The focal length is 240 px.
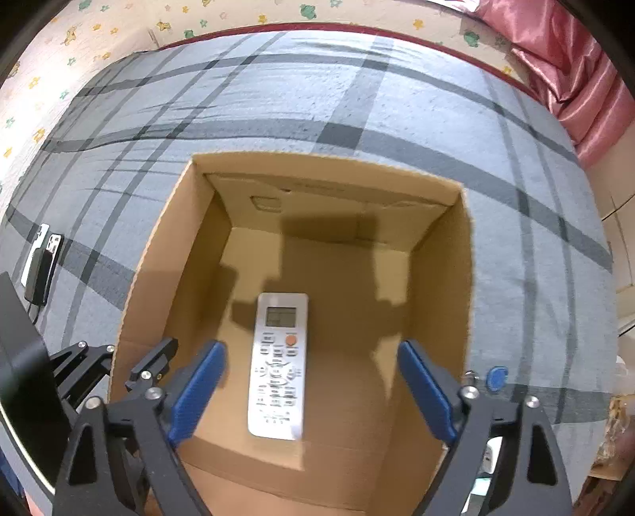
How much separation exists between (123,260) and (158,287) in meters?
0.19

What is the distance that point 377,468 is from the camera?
0.18 metres

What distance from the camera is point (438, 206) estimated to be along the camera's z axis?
0.17 m

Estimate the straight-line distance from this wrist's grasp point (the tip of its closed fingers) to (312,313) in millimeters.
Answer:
106

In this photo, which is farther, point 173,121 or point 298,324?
point 173,121

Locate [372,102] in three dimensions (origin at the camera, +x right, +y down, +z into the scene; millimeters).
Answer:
(104, -302, 340)

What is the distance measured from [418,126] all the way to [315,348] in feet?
1.21

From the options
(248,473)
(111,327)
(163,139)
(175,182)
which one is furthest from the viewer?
(163,139)

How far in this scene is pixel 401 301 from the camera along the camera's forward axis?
9.21 inches

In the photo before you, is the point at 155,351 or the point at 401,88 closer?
the point at 155,351

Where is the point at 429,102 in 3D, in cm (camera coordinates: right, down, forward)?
(22.4, -33.2, 34.3)

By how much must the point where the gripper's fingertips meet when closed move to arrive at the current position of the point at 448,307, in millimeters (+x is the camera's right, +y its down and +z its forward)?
(89, -15, 16)

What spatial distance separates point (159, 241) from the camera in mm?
152

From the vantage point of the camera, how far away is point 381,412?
19.9cm

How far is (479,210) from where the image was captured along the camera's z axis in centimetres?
26.5

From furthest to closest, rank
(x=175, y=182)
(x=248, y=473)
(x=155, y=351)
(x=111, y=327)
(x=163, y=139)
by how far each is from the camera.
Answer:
(x=163, y=139) → (x=175, y=182) → (x=111, y=327) → (x=248, y=473) → (x=155, y=351)

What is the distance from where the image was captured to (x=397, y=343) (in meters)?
0.22

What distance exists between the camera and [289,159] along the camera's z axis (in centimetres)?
16.0

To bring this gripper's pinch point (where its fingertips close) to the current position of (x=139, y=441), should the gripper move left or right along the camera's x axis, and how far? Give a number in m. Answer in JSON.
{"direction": "left", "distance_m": 0.048}

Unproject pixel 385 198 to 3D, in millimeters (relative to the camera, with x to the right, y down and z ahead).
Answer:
(55, -59, 176)

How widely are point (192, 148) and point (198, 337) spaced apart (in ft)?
0.99

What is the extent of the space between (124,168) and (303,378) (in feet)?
1.56

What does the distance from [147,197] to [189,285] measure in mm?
216

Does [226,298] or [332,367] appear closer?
[332,367]

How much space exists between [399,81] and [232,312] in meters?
0.53

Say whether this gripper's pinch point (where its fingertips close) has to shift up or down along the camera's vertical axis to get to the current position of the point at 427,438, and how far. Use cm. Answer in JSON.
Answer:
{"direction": "down", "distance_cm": 7.2}

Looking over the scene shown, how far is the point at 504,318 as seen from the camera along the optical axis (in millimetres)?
219
